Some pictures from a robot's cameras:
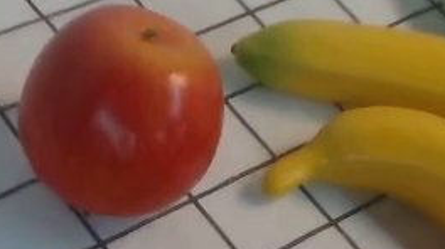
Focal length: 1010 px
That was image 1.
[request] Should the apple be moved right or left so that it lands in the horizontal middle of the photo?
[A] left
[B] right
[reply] B
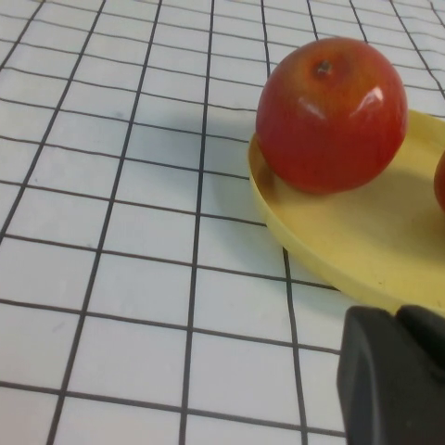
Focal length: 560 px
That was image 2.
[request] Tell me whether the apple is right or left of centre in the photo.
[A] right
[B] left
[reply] A
